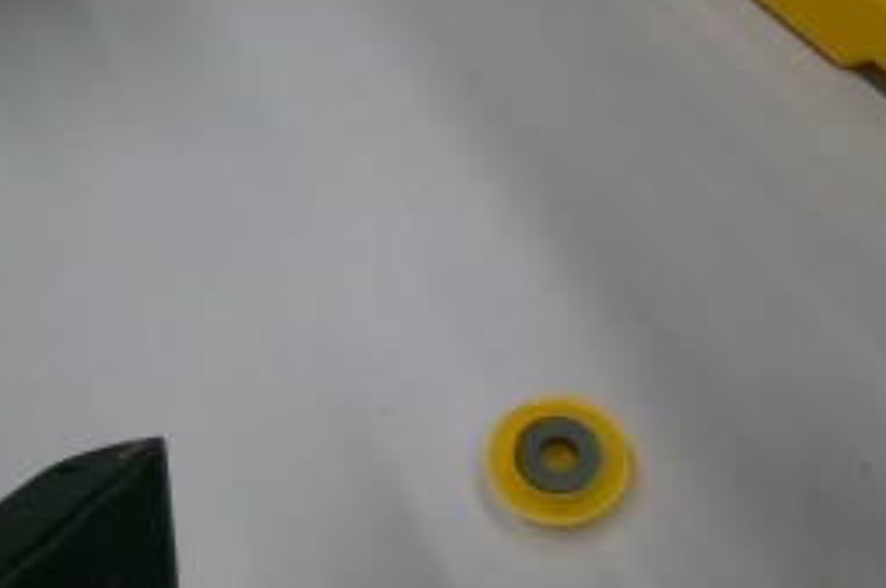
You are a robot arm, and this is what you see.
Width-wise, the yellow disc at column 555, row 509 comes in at 2.9 centimeters.
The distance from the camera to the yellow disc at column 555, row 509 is 15.4 centimeters.
